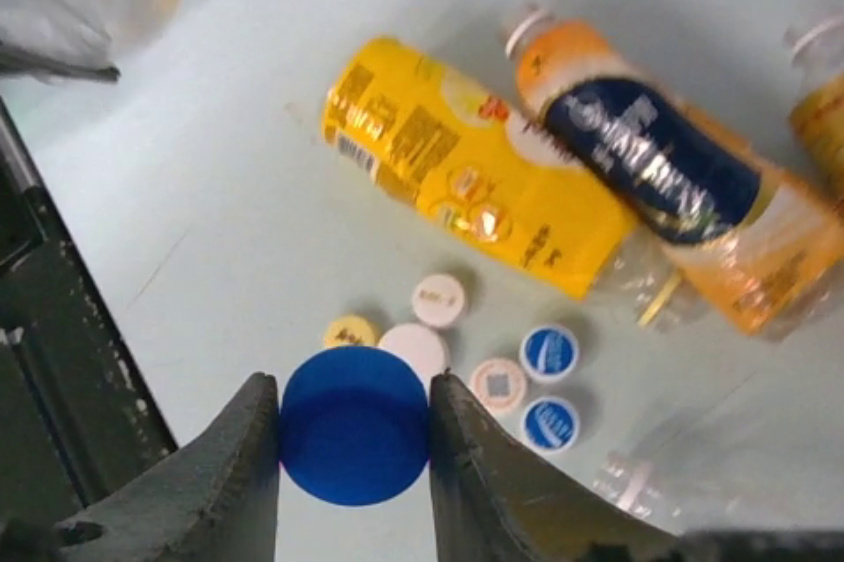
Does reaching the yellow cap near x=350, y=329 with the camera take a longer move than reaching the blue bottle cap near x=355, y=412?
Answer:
Yes.
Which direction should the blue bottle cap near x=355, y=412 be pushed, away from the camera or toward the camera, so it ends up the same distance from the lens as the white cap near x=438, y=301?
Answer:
Away from the camera.
